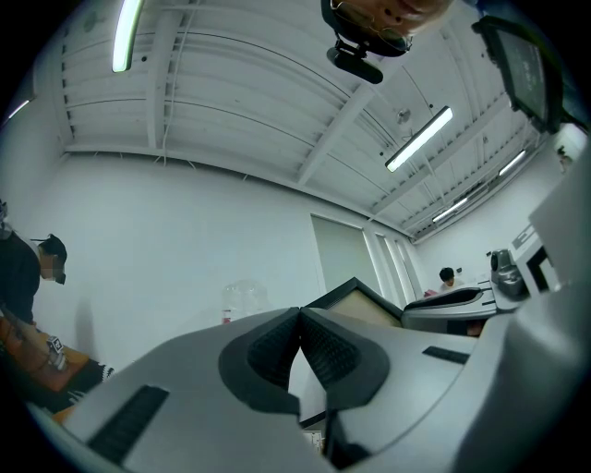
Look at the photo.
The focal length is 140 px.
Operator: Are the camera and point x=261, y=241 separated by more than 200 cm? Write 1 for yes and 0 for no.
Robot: 0
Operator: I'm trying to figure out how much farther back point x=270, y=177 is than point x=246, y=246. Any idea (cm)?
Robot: 45 cm
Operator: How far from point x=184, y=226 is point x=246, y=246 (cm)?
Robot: 61 cm
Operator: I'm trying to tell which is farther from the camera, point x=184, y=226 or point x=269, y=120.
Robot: point x=269, y=120
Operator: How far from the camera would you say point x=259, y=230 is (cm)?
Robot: 143 cm
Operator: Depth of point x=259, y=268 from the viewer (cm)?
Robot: 123 cm
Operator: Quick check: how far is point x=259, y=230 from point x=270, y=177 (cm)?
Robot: 77 cm
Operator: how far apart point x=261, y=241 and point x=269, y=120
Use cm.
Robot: 134 cm
